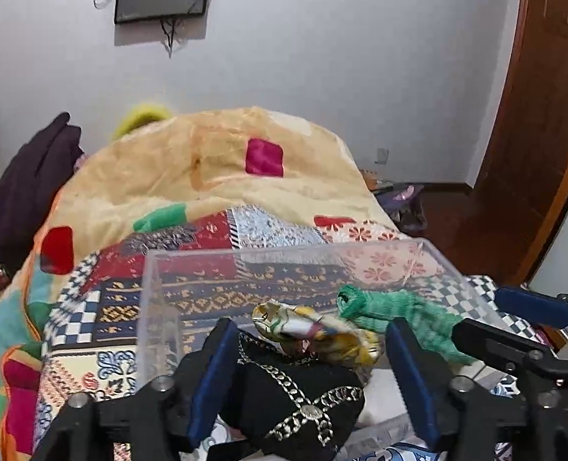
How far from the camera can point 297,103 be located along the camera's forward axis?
144.1 cm

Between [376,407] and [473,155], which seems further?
[473,155]

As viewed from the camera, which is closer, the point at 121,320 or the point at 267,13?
the point at 121,320

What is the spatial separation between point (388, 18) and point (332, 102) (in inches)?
22.75

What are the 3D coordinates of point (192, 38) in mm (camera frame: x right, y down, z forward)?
(-423, -852, 1125)

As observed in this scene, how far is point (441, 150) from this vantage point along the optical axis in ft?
6.049

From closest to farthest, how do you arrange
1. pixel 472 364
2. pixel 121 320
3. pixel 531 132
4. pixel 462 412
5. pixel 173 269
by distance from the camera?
1. pixel 462 412
2. pixel 472 364
3. pixel 173 269
4. pixel 121 320
5. pixel 531 132

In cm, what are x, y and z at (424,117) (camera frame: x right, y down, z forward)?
(85.0, -71.7, 166.1)

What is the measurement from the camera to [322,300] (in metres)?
0.282

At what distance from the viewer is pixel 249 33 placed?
1178mm

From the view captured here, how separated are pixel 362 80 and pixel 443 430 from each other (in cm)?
166.5

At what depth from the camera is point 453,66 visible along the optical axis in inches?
58.54

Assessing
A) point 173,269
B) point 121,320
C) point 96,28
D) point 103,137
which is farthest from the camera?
point 103,137

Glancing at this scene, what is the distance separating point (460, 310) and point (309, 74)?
1.413m

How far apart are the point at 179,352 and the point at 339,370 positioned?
0.475ft

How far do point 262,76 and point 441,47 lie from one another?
42.39 inches

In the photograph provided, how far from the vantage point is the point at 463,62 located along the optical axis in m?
1.477

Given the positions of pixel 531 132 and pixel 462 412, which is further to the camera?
pixel 531 132

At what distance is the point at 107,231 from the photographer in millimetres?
483

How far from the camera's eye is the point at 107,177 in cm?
58.2

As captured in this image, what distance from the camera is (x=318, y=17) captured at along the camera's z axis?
3.931 feet

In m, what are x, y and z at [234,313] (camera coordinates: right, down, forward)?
(-0.046, 0.075, 0.270)

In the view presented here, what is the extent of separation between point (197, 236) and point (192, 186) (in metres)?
0.236
